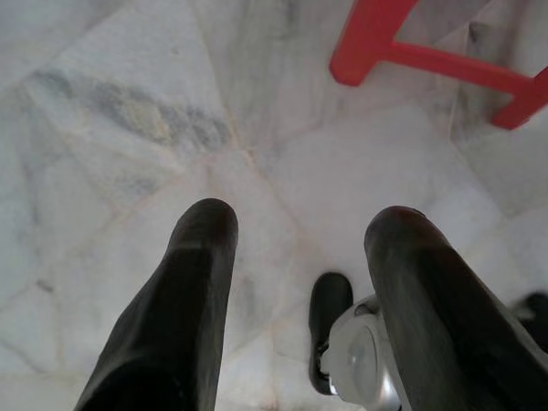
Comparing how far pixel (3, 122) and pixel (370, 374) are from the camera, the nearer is pixel (370, 374).
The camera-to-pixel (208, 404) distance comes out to 7.0 cm.
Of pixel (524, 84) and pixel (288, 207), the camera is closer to pixel (524, 84).
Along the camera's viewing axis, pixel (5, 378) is 66.3 cm out.
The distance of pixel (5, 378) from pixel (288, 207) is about 60.0 cm.
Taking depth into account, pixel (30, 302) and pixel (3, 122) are 34.1 cm apart.
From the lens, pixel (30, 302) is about 66.6 cm away.
